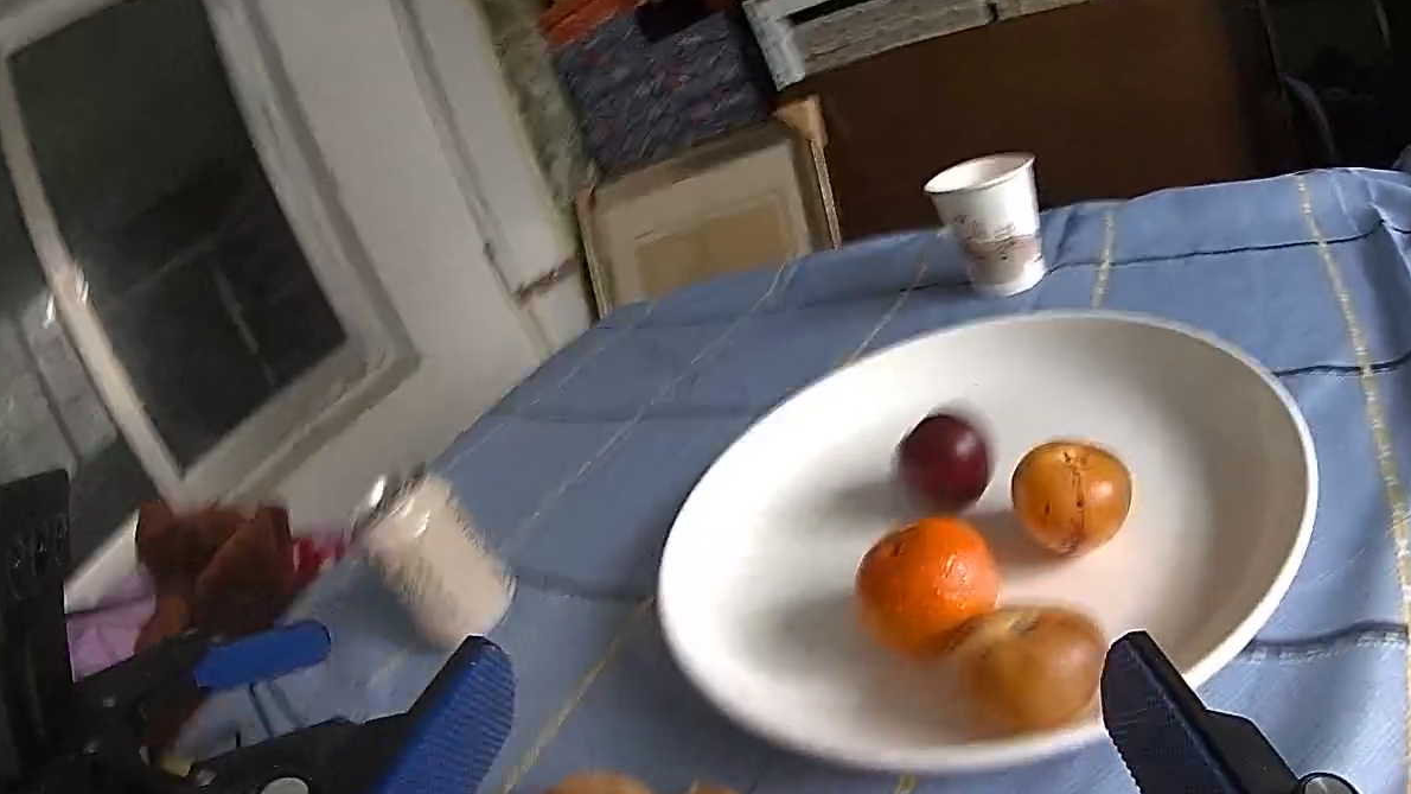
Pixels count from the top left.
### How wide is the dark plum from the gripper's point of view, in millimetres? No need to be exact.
Around 39 millimeters

